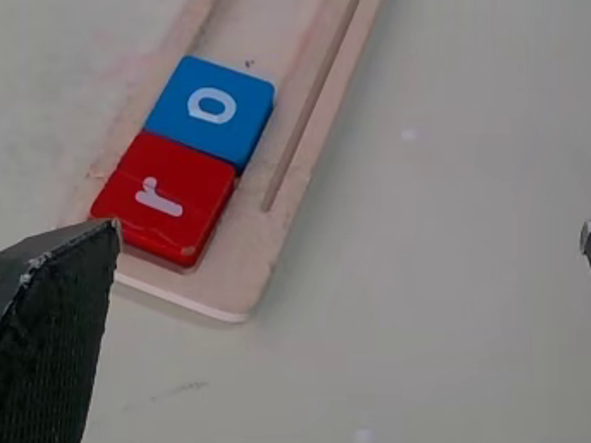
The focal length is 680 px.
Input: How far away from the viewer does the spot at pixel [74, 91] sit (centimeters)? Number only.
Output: 20.6
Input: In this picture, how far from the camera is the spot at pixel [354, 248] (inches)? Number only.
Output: 7.7
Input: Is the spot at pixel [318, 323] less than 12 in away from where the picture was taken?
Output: yes
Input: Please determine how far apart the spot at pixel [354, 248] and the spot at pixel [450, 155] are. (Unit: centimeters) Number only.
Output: 4.7
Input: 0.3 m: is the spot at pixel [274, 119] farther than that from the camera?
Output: no
